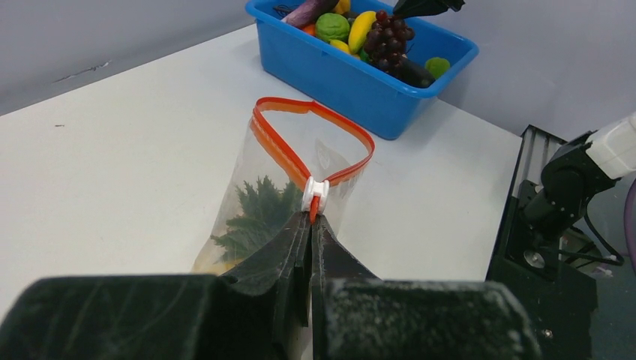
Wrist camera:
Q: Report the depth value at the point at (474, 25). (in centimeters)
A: approximately 65.9 cm
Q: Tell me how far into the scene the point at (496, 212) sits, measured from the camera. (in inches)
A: approximately 20.6 in
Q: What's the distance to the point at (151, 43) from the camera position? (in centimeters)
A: approximately 66.5 cm
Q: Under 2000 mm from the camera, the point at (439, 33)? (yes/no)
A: yes
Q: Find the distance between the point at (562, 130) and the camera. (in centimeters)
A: approximately 68.4 cm
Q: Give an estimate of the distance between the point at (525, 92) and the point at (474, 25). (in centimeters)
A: approximately 17.6 cm
